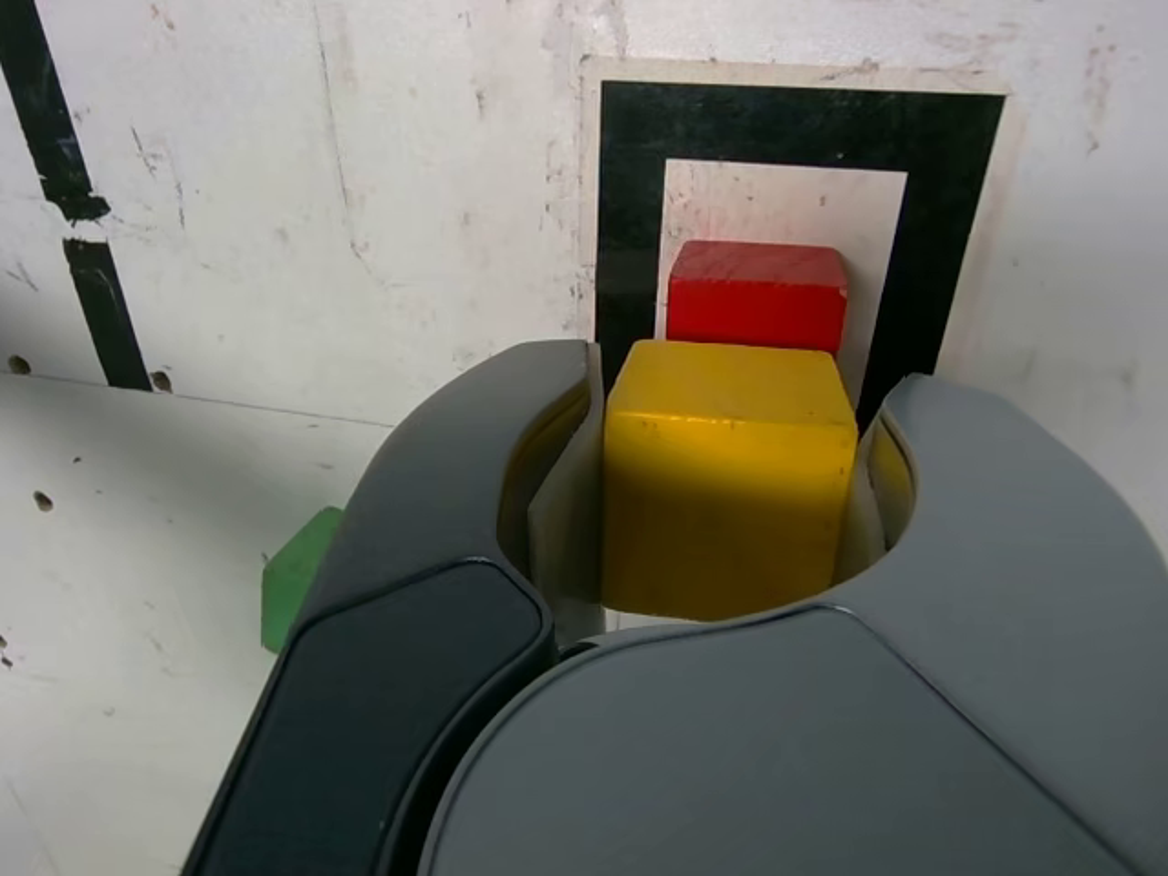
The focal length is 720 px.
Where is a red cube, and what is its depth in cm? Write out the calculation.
Pixel: (736, 292)
Edges: (668, 286), (845, 301)
Apparent size = √((845 − 668)² + (301 − 286)²) = 178 px
Physical size ≈ 3.9 cm
Distance from the camera = focal length × physical size / apparent size = 720 × 3.9 / 178 = 15.8 cm
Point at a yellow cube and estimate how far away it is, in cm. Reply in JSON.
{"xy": [743, 464], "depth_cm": 10.6}
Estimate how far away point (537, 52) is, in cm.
18.4
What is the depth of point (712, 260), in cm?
17.7
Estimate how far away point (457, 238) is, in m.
0.212
